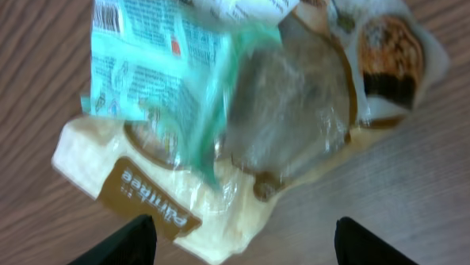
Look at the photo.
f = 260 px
Query: Would you say the end effector should go up or down, in its camera view, to point directly at the pale green printed packet seen at 166,61?
Result: up
Query: Is the pale green printed packet seen at 166,61 sitting left or right of the fingertips?
Result: left
Query: The pale green printed packet seen at 166,61 — depth (m)?
Result: approx. 0.135 meters
